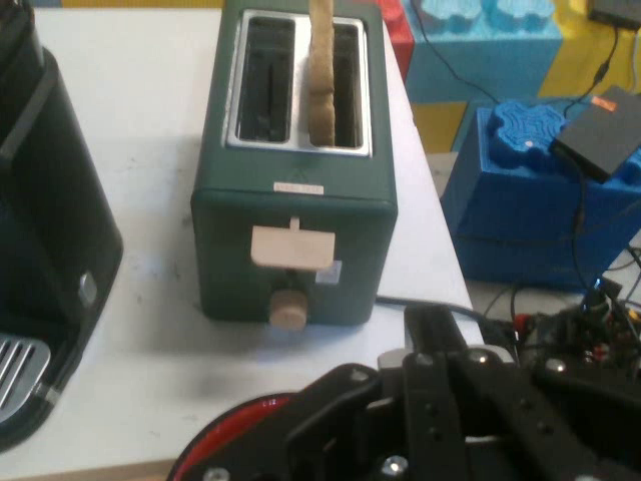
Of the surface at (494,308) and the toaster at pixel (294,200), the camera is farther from the surface at (494,308).
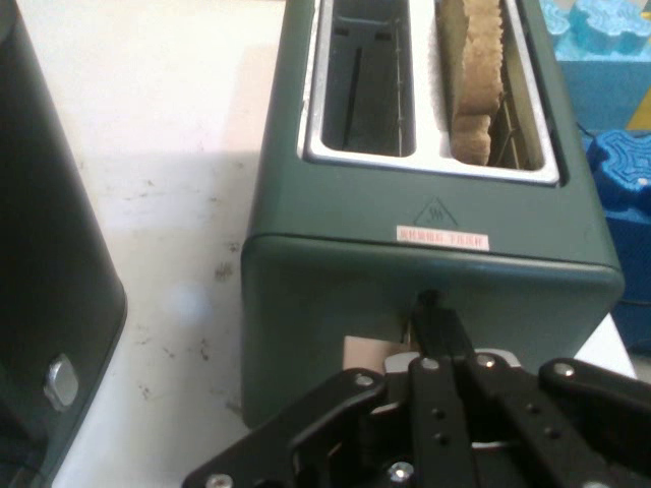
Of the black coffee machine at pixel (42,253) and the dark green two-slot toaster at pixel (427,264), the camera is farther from the black coffee machine.
